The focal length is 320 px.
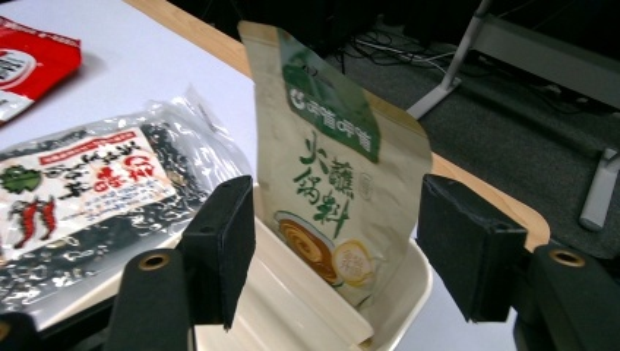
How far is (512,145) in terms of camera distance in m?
1.415

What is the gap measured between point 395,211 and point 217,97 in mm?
303

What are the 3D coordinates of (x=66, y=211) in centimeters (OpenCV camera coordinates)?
(-19.1, 2.7, 24.8)

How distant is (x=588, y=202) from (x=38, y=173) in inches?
62.59

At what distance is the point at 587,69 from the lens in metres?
1.239

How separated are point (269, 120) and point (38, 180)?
0.213 metres

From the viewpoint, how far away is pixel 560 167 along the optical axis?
135.0 centimetres

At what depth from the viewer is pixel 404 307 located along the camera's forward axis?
169 mm

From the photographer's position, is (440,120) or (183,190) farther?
(440,120)

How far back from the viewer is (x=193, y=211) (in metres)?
0.274

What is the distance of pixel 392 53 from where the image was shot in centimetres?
183.7

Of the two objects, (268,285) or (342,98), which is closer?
(342,98)

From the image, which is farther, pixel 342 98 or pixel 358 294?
pixel 358 294

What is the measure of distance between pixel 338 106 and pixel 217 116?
0.244 m

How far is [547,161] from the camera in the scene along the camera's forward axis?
1365 mm

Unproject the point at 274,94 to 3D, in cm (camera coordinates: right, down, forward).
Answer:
(-2.0, -4.8, 18.4)

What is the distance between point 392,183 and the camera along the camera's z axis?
154mm

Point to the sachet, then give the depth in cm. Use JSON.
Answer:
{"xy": [332, 176], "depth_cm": 17.9}
